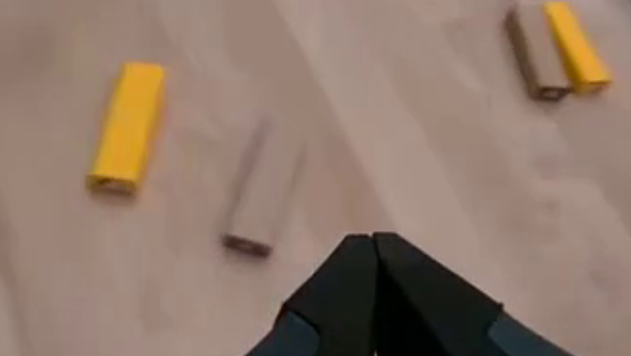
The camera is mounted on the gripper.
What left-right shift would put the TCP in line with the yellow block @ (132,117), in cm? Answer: Left 10.6 cm.
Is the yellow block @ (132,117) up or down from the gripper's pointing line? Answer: Down.
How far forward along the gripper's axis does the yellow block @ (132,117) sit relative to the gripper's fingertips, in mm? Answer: 209 mm.
